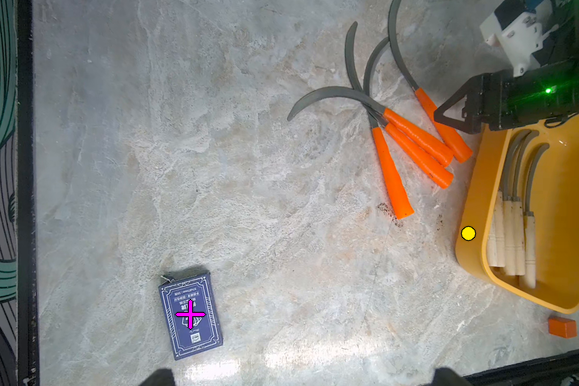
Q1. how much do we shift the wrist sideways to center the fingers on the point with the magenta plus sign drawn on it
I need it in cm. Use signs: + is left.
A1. 14.2

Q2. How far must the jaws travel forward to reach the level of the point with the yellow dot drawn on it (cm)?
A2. 32.4

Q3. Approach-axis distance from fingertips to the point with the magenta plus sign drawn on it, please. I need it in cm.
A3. 18.9

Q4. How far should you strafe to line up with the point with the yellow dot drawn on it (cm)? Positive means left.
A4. -27.7

